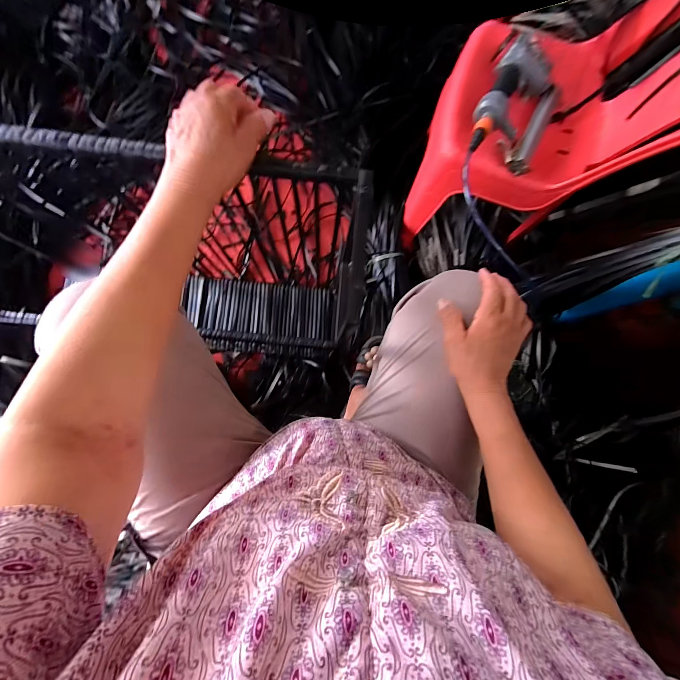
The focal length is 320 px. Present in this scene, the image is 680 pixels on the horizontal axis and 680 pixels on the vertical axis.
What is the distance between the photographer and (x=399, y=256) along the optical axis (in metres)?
0.837

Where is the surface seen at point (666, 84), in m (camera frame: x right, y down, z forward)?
(0.560, -0.439, 0.550)

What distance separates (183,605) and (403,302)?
414 millimetres

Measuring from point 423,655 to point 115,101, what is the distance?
127.0cm

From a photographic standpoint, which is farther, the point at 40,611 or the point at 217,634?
the point at 217,634

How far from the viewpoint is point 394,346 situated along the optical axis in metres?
0.467

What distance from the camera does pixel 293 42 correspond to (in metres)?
0.941

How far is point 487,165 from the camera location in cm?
59.5

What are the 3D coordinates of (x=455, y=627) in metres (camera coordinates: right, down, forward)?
(0.065, 0.162, 0.180)

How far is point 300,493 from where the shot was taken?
27.6 cm

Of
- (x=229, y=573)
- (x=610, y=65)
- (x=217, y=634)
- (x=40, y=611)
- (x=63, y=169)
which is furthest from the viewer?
(x=63, y=169)

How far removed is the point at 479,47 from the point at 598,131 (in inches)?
11.33

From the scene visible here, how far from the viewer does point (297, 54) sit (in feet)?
3.078

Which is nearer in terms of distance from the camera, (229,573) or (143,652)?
(143,652)

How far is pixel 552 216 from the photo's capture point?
2.797ft

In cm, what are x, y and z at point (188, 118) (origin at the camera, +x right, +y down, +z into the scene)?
(-13.8, -20.2, 29.2)

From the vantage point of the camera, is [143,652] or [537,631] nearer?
[143,652]

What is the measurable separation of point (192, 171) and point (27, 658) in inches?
12.48

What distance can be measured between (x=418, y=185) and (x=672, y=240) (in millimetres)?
463

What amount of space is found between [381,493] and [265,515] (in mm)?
103

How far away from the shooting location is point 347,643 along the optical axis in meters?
0.165

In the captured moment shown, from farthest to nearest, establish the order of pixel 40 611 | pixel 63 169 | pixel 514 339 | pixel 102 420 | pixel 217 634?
pixel 63 169
pixel 514 339
pixel 102 420
pixel 217 634
pixel 40 611

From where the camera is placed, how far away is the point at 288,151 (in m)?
0.920
